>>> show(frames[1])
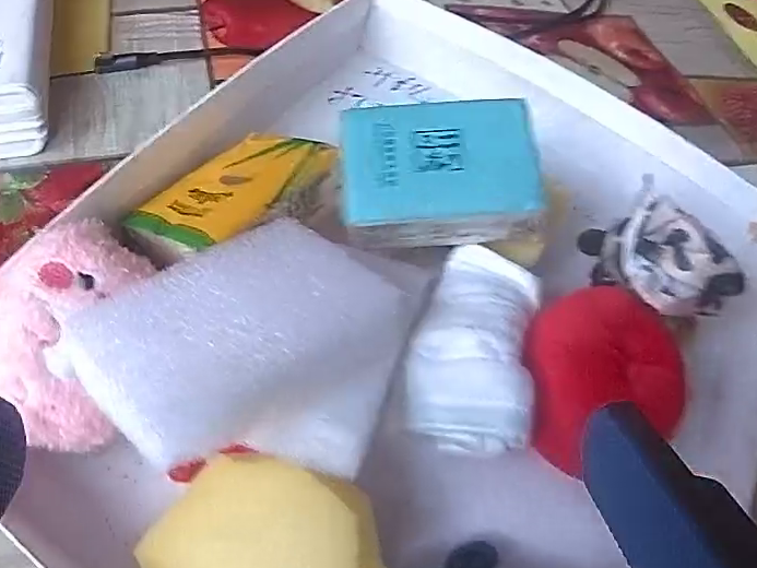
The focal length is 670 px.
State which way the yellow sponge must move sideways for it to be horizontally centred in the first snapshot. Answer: Right.
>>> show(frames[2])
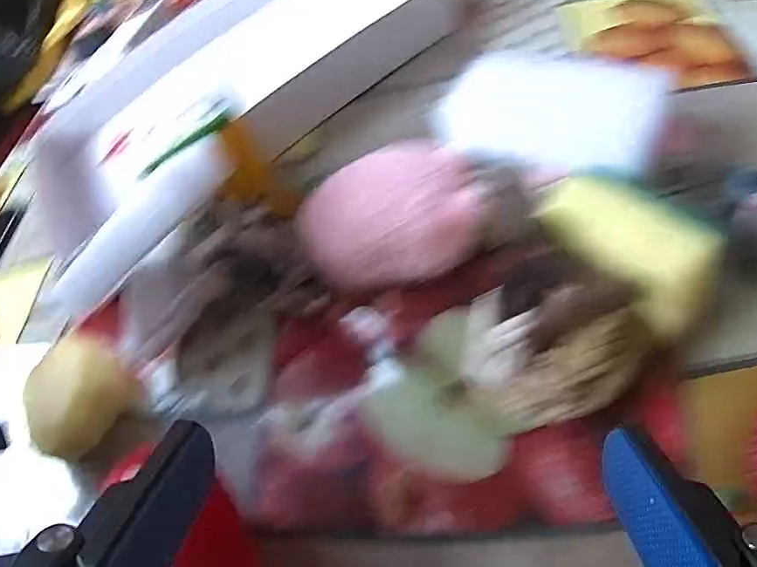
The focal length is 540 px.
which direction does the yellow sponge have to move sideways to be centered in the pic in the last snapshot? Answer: Left.
